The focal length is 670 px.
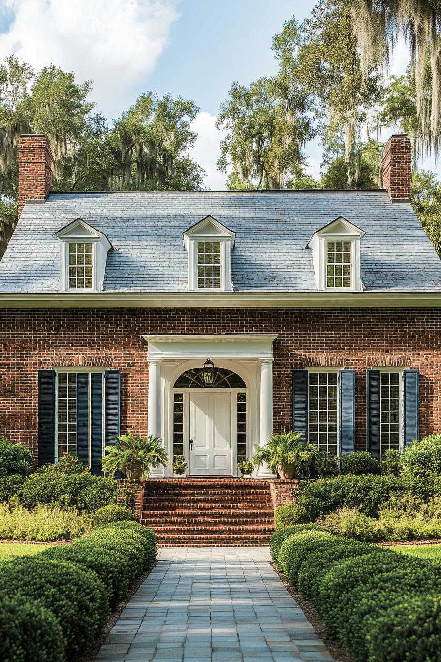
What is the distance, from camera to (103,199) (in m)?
18.2

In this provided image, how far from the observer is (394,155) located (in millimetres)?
17812

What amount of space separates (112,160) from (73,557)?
26523 mm

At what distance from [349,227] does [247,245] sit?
2550 millimetres

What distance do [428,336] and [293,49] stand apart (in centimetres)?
1981

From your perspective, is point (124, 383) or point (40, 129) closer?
point (124, 383)

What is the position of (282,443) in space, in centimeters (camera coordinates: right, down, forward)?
(126, 227, 1347)

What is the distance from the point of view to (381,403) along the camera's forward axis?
585 inches

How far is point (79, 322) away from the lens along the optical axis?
1478 cm

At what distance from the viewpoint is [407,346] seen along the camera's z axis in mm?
14781

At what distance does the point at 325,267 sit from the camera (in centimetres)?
1503

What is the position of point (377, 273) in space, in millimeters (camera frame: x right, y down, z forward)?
(3643, -1328, 15414)

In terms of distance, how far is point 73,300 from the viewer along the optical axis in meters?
14.6

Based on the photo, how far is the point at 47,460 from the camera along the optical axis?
14336 millimetres

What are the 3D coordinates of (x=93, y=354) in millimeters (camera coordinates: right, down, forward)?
(-2802, 528, 14711)

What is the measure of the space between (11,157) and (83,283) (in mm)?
14208

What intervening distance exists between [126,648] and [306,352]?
9.65 metres

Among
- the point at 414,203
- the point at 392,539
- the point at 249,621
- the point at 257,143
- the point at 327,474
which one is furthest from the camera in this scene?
the point at 257,143

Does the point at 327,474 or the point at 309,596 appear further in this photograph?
the point at 327,474

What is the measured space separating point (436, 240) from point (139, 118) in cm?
1670

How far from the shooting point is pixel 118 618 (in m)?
6.87

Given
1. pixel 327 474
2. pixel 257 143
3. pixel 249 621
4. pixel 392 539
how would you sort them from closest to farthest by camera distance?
1. pixel 249 621
2. pixel 392 539
3. pixel 327 474
4. pixel 257 143
